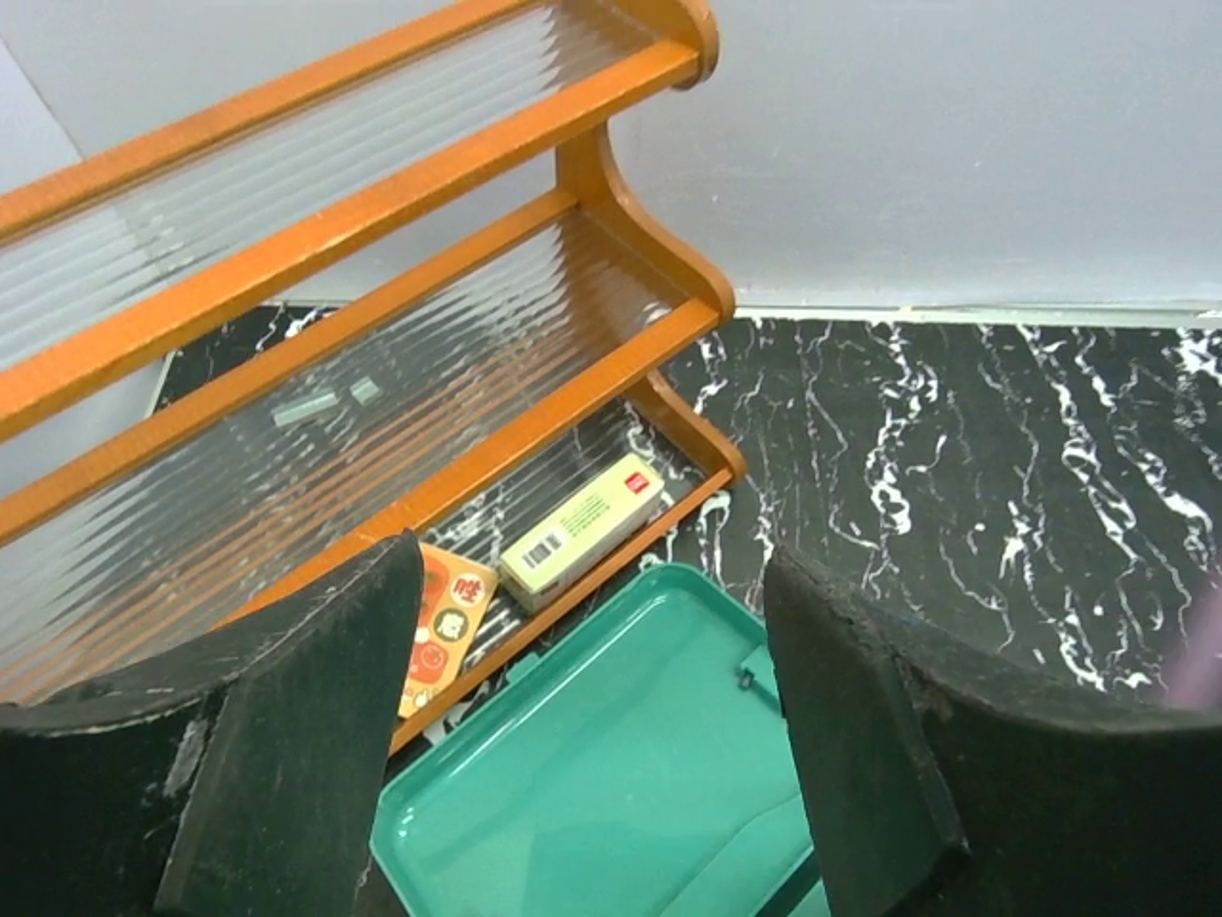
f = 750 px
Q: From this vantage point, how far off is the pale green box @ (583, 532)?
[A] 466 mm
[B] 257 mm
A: A
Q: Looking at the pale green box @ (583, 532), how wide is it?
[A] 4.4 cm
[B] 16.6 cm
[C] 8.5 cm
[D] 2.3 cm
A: A
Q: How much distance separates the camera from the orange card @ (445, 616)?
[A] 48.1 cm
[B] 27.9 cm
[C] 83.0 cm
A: A
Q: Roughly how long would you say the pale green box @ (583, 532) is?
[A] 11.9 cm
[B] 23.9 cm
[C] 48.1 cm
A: A
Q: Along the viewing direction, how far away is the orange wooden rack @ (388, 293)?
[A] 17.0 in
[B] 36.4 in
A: A
